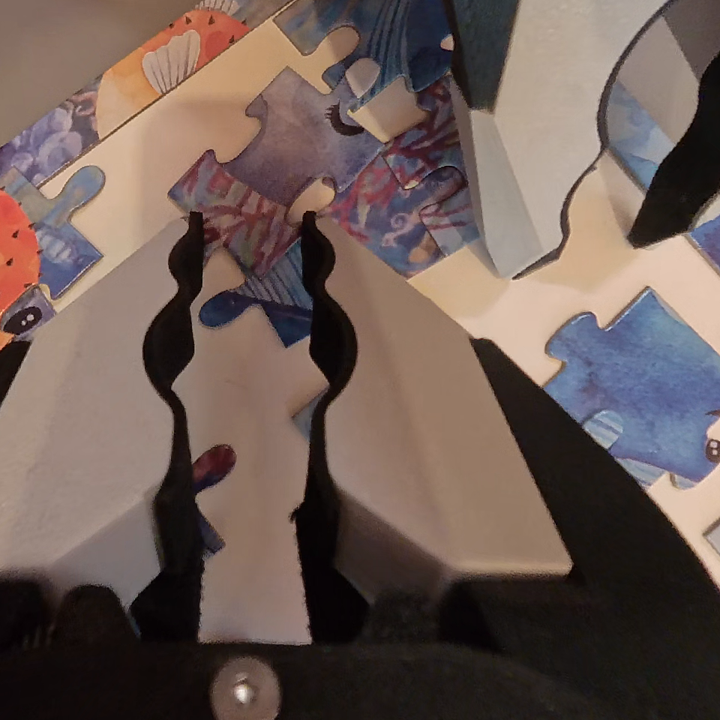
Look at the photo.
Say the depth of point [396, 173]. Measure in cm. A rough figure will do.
16cm from the camera.

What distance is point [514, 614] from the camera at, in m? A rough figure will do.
The camera is 0.07m from point [514, 614].

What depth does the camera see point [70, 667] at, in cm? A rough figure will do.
The camera is 5cm from point [70, 667].

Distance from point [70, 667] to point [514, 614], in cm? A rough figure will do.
About 4cm.

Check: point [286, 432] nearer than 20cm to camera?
Yes

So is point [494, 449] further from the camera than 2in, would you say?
Yes

